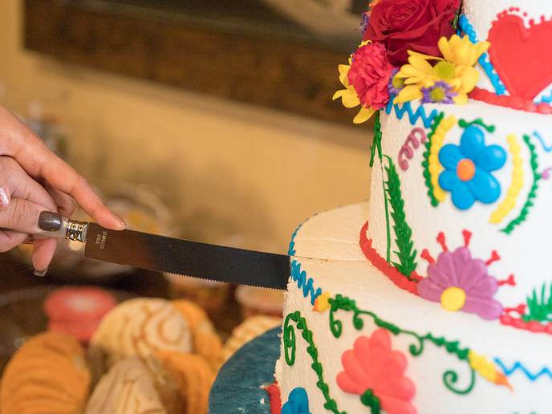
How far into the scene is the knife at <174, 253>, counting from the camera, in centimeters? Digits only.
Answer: 114.8
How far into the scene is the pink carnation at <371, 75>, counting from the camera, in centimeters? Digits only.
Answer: 102.8
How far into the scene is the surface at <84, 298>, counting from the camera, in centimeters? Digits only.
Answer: 164.7
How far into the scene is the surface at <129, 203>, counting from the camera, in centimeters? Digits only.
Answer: 188.3
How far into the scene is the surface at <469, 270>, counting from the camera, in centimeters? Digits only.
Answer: 98.4
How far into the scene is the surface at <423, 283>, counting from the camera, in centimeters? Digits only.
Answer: 100.6
